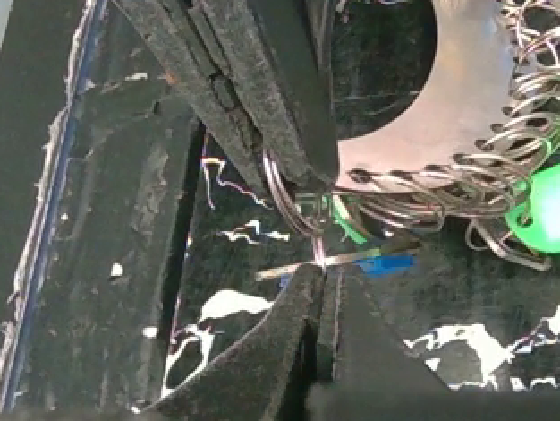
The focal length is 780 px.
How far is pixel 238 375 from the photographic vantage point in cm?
9.1

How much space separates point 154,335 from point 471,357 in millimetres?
113

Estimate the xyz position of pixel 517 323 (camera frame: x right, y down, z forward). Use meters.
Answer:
(0.062, 0.029, 0.198)

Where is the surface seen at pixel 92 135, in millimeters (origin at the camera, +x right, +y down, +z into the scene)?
(-72, -30, 313)

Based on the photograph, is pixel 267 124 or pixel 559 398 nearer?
pixel 559 398

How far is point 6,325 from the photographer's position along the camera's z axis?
0.30 m

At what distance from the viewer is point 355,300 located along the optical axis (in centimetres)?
12.0

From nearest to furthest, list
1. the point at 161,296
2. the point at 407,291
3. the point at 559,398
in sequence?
the point at 559,398, the point at 407,291, the point at 161,296

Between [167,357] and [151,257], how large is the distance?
0.04 metres

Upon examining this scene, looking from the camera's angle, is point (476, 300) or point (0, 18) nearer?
point (476, 300)

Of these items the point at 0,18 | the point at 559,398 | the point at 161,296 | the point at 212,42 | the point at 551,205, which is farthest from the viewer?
the point at 0,18

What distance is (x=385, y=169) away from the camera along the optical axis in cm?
18.4

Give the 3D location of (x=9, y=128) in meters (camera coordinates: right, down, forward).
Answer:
(-0.113, -0.035, 0.341)

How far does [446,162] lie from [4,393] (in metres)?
0.19

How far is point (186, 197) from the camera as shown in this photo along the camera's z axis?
278 millimetres

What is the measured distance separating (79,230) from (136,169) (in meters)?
0.03

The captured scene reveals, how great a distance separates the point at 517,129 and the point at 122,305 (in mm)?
158

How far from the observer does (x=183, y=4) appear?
0.399 feet

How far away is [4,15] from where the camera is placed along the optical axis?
1.211ft

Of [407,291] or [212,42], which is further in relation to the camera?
[407,291]

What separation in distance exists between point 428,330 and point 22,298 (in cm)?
16.5

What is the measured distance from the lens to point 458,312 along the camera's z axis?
0.681 feet

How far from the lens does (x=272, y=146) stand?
0.418 ft
